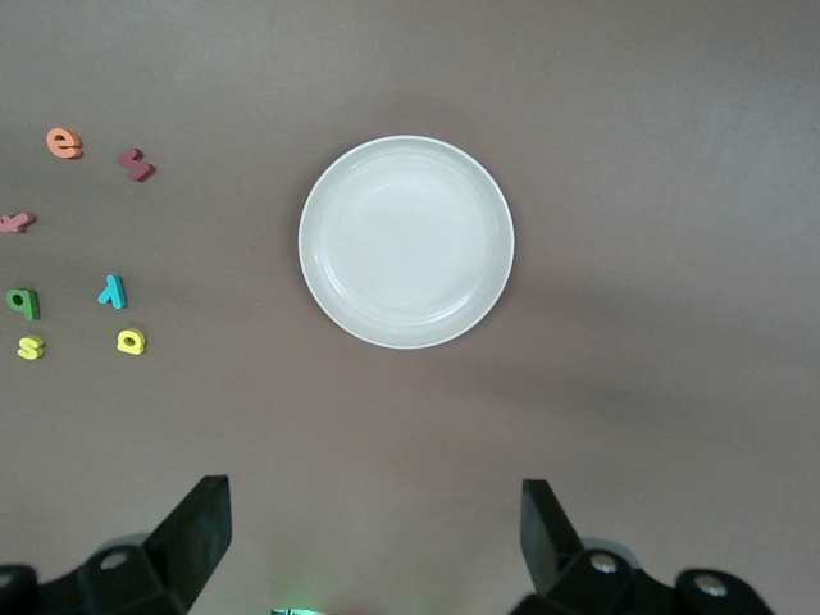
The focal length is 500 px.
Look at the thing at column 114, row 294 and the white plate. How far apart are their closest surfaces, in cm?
19cm
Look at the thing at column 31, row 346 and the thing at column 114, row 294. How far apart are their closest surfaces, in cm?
8cm
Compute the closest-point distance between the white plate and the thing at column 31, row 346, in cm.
30cm
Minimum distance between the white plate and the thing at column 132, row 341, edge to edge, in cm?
19cm
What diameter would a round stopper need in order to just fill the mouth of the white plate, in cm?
19cm
